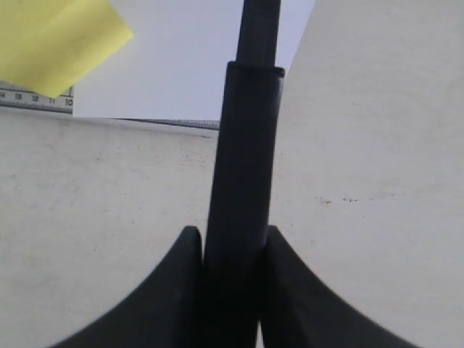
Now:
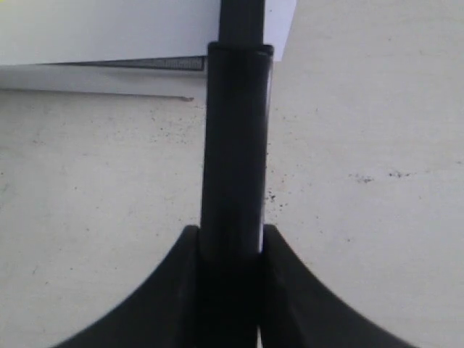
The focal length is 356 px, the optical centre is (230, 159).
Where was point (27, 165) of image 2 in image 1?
[93, 175]
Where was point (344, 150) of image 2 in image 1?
[313, 180]
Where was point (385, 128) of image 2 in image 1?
[344, 167]
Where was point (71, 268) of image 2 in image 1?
[120, 248]
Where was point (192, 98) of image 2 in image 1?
[210, 137]
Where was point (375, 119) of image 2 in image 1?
[337, 160]
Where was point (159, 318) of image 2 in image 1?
on the gripper
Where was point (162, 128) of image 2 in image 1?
[187, 156]
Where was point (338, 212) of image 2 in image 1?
[306, 222]
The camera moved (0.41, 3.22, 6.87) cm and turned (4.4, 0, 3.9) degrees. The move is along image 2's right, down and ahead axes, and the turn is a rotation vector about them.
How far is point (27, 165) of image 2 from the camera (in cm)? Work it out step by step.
Match in image 1: (93, 175)
Lens distortion: small
With the camera's turn undone = (93, 175) rotated by (-4.4, 0, -3.9) degrees = (94, 212)
Shift in x = 94 - 27 = 67 px
Pixels from centre = 94 - 230 = -136 px
Depth = (focal length * move right - pixels from centre * move ahead) / shift = (356 * 0.41 - (-136) * 6.87) / 67 = (145.96 - (-934.32)) / 67 = 1080.28 / 67 = 16.1 cm
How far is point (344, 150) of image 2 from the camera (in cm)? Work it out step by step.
Match in image 1: (313, 180)
Lens distortion: small
With the camera's turn undone = (313, 180) rotated by (-4.4, 0, -3.9) degrees = (316, 202)
Shift in y = 202 - 150 = 52 px
Pixels from centre = 202 - 159 = 43 px
Depth = (focal length * move down - pixels from centre * move ahead) / shift = (356 * 3.22 - 43 * 6.87) / 52 = (1146.32 - 295.41) / 52 = 850.91 / 52 = 16.4 cm
